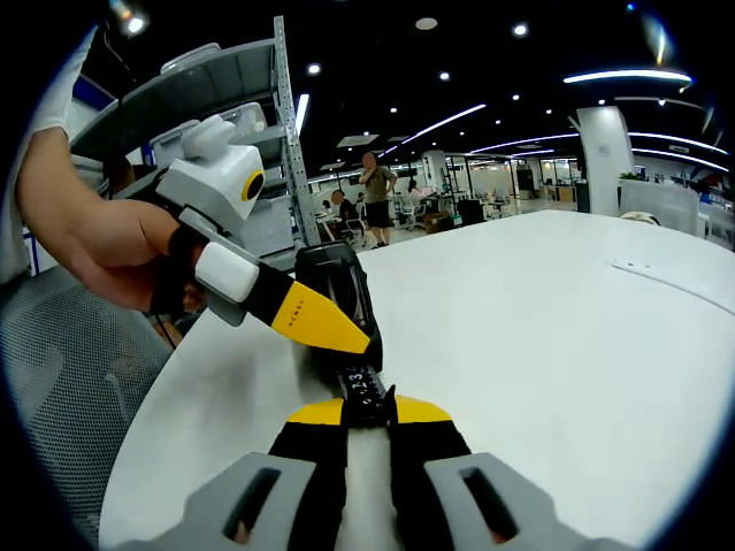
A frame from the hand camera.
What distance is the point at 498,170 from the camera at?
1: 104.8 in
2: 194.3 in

2: 194.3 in

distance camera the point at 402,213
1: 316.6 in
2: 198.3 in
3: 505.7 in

2: 198.3 in

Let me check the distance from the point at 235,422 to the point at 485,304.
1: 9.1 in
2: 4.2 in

1: 9.1 in

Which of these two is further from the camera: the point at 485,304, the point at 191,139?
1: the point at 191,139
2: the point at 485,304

2: the point at 485,304

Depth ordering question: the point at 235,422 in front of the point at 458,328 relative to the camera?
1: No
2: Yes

2: Yes

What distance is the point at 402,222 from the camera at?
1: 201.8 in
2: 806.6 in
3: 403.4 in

1: 201.8 in

